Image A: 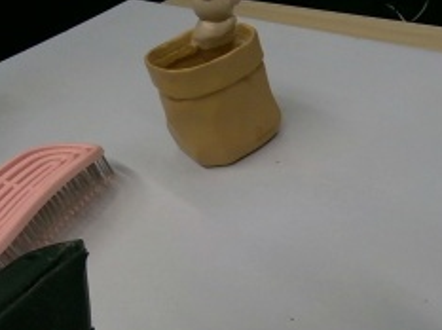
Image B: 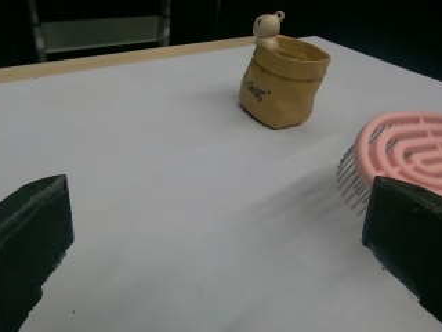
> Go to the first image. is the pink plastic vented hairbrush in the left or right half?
left
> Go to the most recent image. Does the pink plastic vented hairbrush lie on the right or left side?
right
